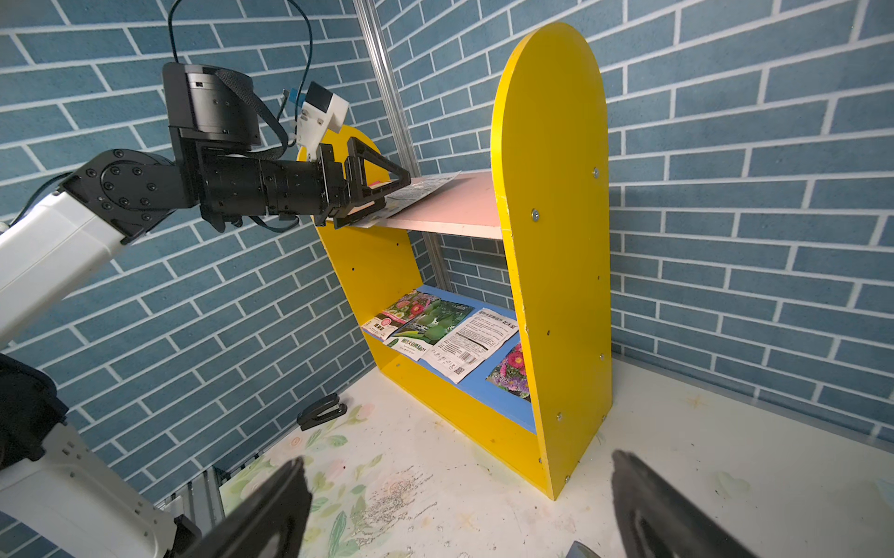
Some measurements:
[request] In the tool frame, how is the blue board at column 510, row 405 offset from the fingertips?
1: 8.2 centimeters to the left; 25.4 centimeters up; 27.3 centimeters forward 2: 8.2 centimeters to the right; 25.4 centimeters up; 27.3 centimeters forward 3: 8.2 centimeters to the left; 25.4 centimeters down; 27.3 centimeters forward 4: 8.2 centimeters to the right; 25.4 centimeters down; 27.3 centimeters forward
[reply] 4
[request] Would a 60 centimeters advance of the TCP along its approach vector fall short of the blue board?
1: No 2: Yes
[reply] 1
